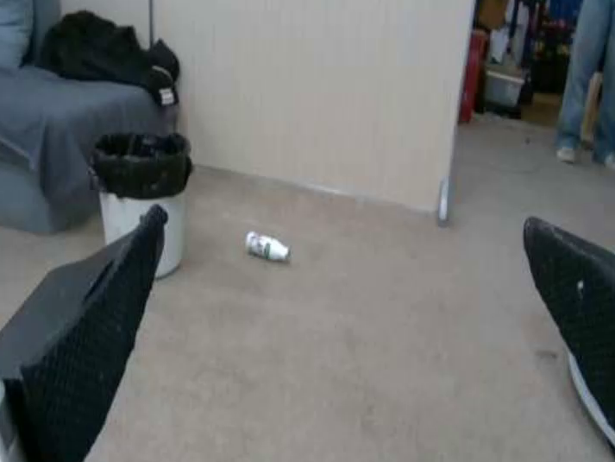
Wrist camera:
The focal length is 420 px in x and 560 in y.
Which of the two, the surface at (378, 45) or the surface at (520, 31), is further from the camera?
surface at (520, 31)
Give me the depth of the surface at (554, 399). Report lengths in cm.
91.6
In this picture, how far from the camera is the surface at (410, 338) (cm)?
105.2
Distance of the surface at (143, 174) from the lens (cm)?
104.6
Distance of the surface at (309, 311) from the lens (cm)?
111.1
